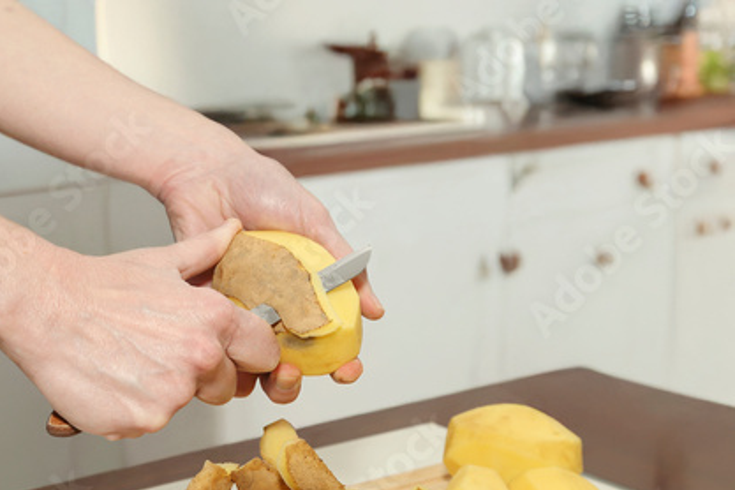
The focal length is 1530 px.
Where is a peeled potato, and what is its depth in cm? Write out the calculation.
Pixel: (295, 296)
Opposite edges: (237, 235), (353, 358)
Size in the image = sqrt((353 - 237)^2 + (358 - 235)^2) = 169 px
Physical size: about 8.0 cm
Depth = focal length * physical size / size in the image = 1530 * 8.0 / 169 = 72.4 cm
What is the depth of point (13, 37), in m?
0.807
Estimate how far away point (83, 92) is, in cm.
80.7
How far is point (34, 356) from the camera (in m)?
0.639
